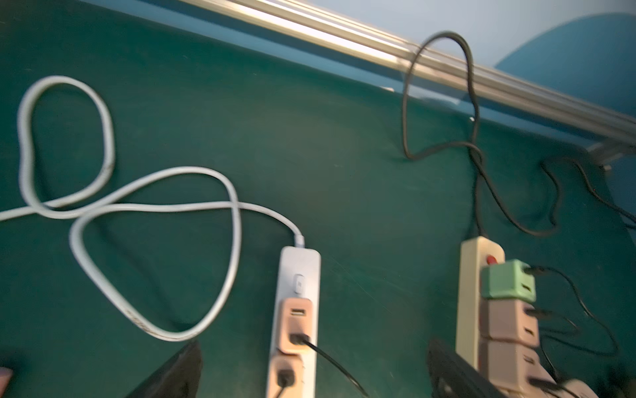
How far sideways must you move the gripper to be aligned with the white power strip seen at (299,270)? Tell me briefly.
1.5 centimetres left, roughly.

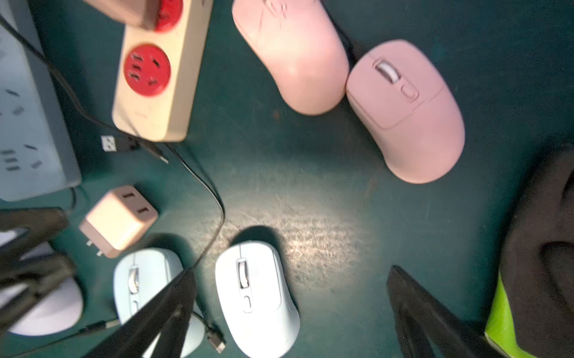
How far sideways must you move the gripper to be aligned with the wireless mouse seen at (401,100)? Tell me briefly.
7.7 centimetres right, roughly.

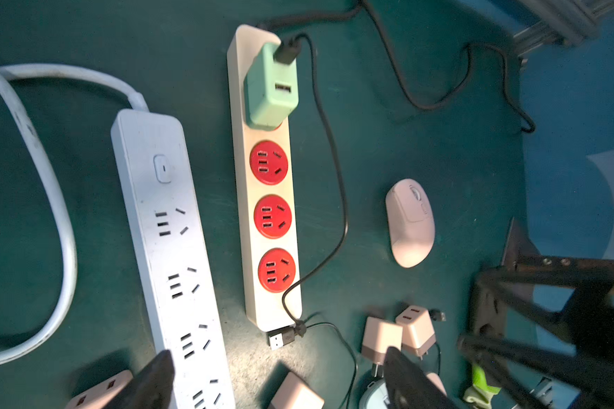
How far sideways must you move the gripper to be aligned with the mouse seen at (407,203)? Tell me briefly.
15.7 centimetres right, roughly.

